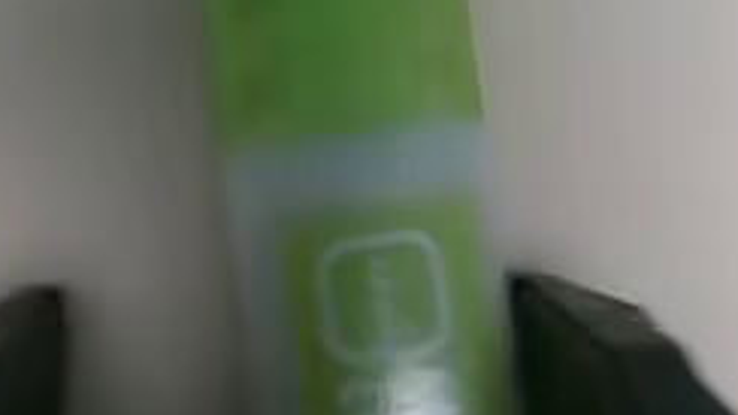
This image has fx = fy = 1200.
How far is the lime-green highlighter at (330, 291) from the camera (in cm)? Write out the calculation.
Real size ≈ 2.5 cm
Endpoints: (239, 303), (497, 271)
Size in the image = sqrt((497 - 239)^2 + (303 - 271)^2) = 260 px
Depth = focal length * real size / size in the image = 1200 * 2.5 / 260 = 11.5 cm
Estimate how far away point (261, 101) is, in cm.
11.7
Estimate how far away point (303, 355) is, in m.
0.115
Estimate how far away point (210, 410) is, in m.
0.126
